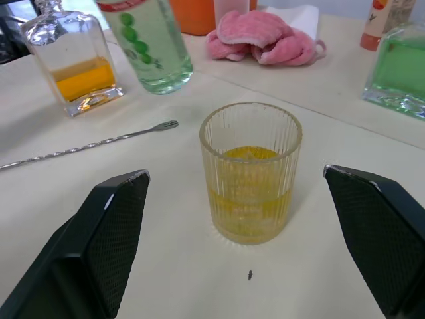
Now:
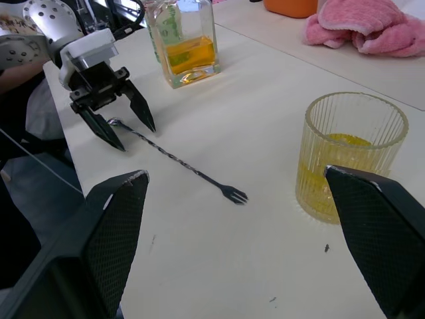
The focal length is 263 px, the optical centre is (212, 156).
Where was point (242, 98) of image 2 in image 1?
[149, 120]
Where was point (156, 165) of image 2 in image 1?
[47, 213]
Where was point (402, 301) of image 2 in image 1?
on the gripper
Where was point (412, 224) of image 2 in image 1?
on the gripper
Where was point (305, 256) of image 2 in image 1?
[228, 289]
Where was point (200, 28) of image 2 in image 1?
[92, 47]
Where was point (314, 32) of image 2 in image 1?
[216, 48]
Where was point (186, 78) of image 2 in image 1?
[85, 104]
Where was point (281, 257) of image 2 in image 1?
[202, 297]
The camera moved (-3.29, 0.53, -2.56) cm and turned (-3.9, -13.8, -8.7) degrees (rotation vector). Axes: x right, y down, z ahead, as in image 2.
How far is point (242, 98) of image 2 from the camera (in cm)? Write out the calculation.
Same point in image 1: (149, 120)
Lens distortion: small
Without the rotation = (149, 120) rotated by (3.9, 13.8, 8.7) degrees = (220, 98)
Shift in x = 220 - 242 = -22 px
Pixels from centre = 220 - 212 = 8 px
Depth = (focal length × move right - pixels from centre × move ahead) / shift = (263 × (-3.29) - 8 × (-2.56)) / (-22) = (-865.27 - (-20.48)) / (-22) = -844.79 / (-22) = 38.4 cm
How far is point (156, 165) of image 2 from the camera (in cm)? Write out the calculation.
Same point in image 1: (47, 213)
Lens distortion: small
Without the rotation = (47, 213) rotated by (3.9, 13.8, 8.7) degrees = (121, 171)
Shift in x = 121 - 156 = -35 px
Pixels from centre = 121 - 212 = -91 px
Depth = (focal length × move right - pixels from centre × move ahead) / shift = (263 × (-3.29) - (-91) × (-2.56)) / (-35) = (-865.27 - 232.96) / (-35) = -1098.23 / (-35) = 31.4 cm
